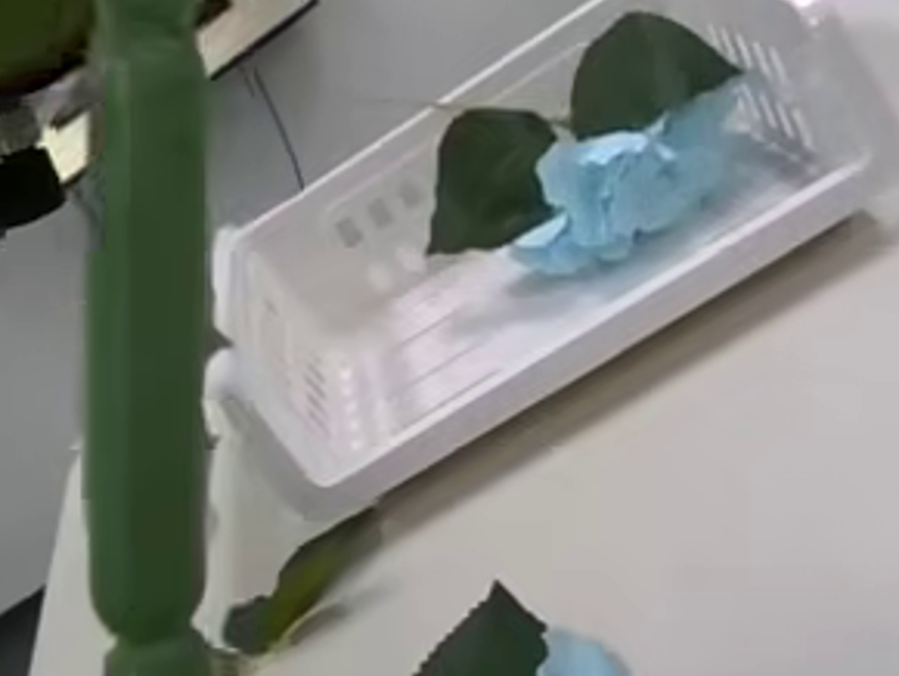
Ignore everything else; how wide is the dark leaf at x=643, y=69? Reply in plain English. The estimated width of the dark leaf at x=643, y=69 is 8.0 cm.
